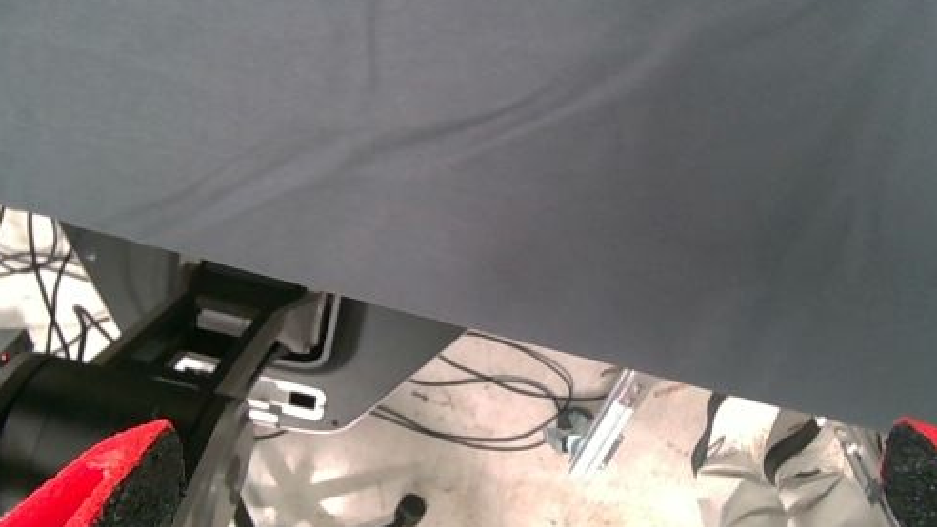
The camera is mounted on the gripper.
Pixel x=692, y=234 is 0.0 inches above the table.
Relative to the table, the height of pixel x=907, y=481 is 5.8 inches.
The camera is 8.5 inches above the table.
